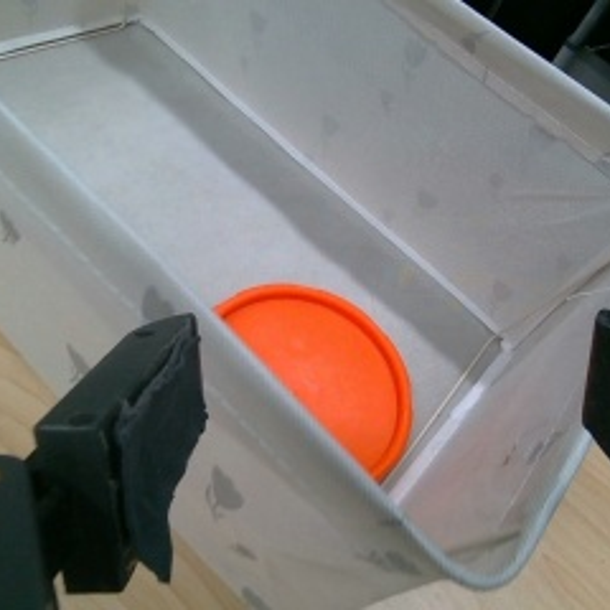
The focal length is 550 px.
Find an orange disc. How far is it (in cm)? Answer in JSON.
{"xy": [321, 364], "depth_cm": 36.9}
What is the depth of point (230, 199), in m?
0.436
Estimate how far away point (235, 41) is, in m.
0.466
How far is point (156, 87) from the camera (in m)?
0.476
